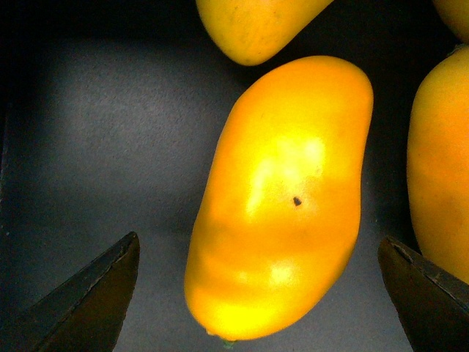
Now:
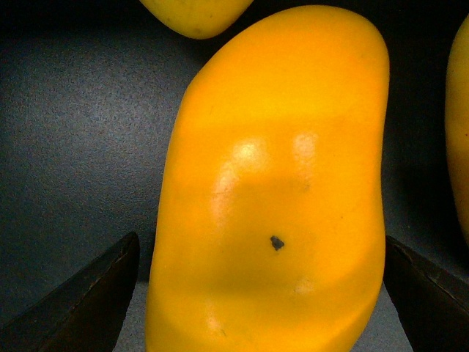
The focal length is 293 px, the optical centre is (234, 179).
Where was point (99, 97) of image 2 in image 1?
[156, 96]
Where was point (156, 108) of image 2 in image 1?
[200, 110]
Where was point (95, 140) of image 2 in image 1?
[149, 128]
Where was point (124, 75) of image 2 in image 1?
[178, 82]
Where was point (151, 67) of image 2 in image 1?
[199, 78]
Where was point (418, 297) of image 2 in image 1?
on the gripper
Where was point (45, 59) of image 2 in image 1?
[117, 60]
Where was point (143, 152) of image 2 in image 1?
[186, 142]
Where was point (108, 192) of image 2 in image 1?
[154, 169]
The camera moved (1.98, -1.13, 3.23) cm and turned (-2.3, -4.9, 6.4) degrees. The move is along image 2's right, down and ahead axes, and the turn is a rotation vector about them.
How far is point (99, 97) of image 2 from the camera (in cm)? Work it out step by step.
Match in image 1: (156, 96)
Lens distortion: small
Without the rotation = (156, 96) rotated by (2.3, 4.9, -6.4) degrees = (172, 93)
Shift in x = 172 - 99 = 73 px
Pixels from centre = 172 - 234 = -62 px
Depth = (focal length * move right - pixels from centre * move ahead) / shift = (293 * 1.98 - (-62) * 3.23) / 73 = (580.14 - (-200.26)) / 73 = 780.4 / 73 = 10.7 cm
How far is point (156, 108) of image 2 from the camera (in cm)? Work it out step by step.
Match in image 1: (200, 110)
Lens distortion: small
Without the rotation = (200, 110) rotated by (2.3, 4.9, -6.4) degrees = (217, 101)
Shift in x = 217 - 156 = 61 px
Pixels from centre = 217 - 234 = -17 px
Depth = (focal length * move right - pixels from centre * move ahead) / shift = (293 * 1.98 - (-17) * 3.23) / 61 = (580.14 - (-54.91)) / 61 = 635.05 / 61 = 10.4 cm
